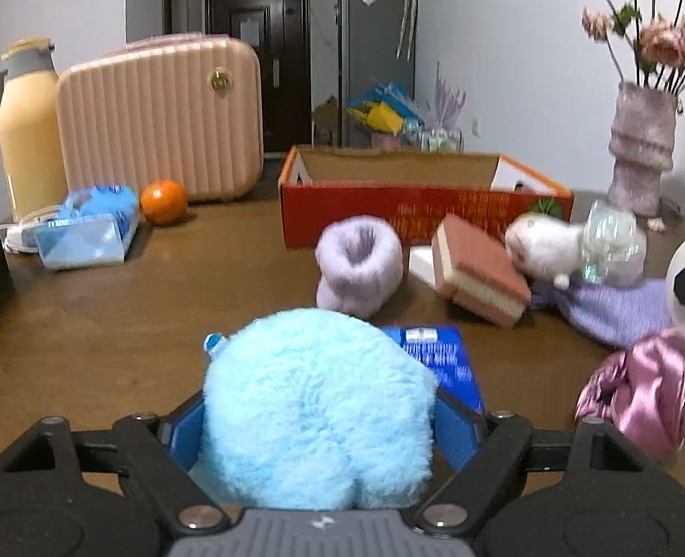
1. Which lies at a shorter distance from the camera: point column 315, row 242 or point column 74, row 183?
Point column 315, row 242.
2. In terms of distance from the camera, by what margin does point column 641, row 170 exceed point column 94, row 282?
0.230 m.
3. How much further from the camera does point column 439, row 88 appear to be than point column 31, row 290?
2.001 m.
